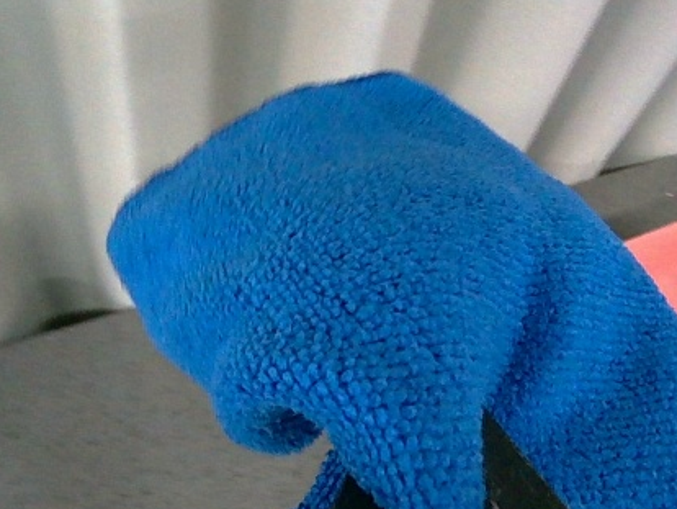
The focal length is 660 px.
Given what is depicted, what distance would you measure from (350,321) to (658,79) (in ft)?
2.067

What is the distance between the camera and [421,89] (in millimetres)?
171

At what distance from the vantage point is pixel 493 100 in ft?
1.756

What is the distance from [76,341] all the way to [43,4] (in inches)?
10.74

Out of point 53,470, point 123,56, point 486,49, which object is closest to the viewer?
point 123,56

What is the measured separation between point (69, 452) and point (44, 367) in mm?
76

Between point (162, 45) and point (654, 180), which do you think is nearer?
point (162, 45)

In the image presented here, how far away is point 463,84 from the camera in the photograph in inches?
20.63

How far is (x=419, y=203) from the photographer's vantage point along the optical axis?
106 mm

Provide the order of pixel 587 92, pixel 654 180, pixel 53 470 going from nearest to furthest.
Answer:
1. pixel 53 470
2. pixel 587 92
3. pixel 654 180

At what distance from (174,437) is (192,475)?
0.033 m

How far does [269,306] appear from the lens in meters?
0.089

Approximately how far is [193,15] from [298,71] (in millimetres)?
91

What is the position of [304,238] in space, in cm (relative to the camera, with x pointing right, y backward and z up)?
(-0.5, -9.9, 0.2)

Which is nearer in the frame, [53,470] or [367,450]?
[367,450]

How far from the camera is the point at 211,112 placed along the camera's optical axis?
1.420 ft

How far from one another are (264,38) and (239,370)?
0.369m

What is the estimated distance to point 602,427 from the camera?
114 millimetres

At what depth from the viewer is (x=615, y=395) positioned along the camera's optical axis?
11.8 cm

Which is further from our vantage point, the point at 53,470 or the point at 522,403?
the point at 53,470

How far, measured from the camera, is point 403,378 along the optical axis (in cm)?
7.4

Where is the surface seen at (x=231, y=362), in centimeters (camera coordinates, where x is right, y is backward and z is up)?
(-1.4, -8.7, -1.4)

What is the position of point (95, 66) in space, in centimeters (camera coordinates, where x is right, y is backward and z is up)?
(-13.1, -36.0, 10.1)
